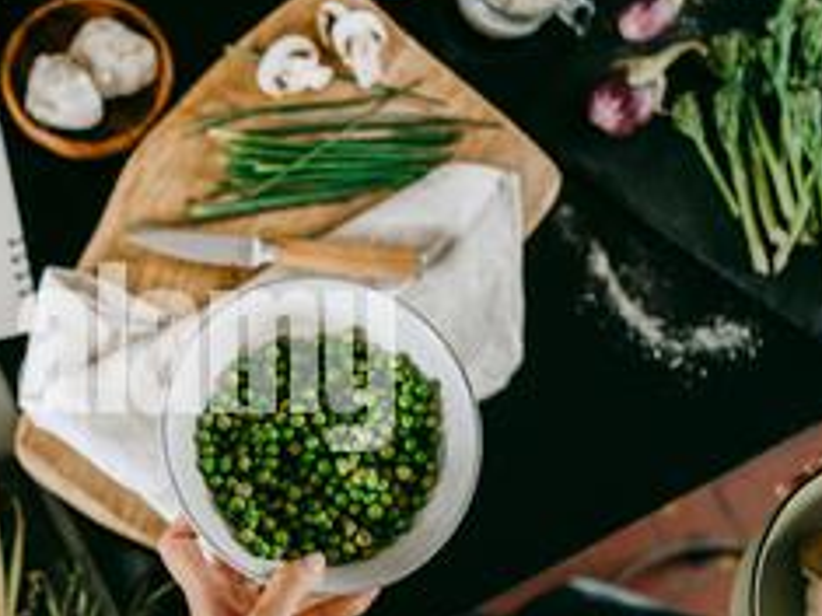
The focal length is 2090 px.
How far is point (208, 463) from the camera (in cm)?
119.7
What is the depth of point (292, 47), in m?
1.296
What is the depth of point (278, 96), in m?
1.302
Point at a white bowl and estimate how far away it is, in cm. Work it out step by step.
Pixel: (309, 320)
Edges: (194, 337), (470, 498)
Apparent span = √((470 - 194)² + (498 - 337)²) = 320 px
Physical span ≈ 18.4 cm
Depth = focal length · physical span / apparent span = 2090 · 18.4 / 320 = 120.2 cm
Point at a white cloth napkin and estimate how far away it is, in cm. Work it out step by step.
Pixel: (145, 337)
Edges: (22, 404), (522, 243)
Apparent span = √((522 - 22)² + (404 - 243)²) = 525 px
Physical span ≈ 31.7 cm
Depth = focal length · physical span / apparent span = 2090 · 31.7 / 525 = 126.2 cm
